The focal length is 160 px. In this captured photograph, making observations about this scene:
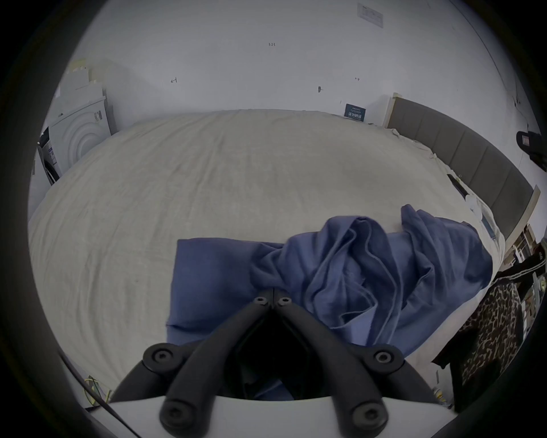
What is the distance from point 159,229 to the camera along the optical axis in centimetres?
16.0

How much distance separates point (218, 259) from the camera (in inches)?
4.80

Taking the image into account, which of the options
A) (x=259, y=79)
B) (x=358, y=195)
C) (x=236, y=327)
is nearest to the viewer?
(x=236, y=327)

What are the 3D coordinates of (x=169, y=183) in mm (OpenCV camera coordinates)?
(-168, -58, 221)

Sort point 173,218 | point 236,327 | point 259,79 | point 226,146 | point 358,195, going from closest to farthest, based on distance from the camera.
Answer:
point 236,327
point 173,218
point 358,195
point 226,146
point 259,79

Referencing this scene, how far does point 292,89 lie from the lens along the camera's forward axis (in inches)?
32.65

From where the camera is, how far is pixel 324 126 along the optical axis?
1.781 feet

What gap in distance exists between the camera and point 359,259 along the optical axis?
5.62 inches

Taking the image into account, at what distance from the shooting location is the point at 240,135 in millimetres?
381

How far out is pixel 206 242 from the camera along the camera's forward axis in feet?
0.423

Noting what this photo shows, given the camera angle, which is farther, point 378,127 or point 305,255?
point 378,127

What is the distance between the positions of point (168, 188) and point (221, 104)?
97.8 cm

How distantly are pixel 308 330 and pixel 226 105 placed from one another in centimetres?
118.8

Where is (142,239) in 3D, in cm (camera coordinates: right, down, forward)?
(-15.4, 2.4, 14.7)

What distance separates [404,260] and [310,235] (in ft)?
0.381

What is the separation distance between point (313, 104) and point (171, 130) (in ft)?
3.006

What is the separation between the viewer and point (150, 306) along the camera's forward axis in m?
0.102

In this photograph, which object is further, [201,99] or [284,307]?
[201,99]

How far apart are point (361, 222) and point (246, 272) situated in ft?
0.388

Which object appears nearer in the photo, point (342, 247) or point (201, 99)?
point (342, 247)

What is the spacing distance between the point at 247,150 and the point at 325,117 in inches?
27.74

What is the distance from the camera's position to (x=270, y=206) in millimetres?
200

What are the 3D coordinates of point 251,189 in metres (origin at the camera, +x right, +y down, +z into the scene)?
(-0.031, -0.042, 0.221)
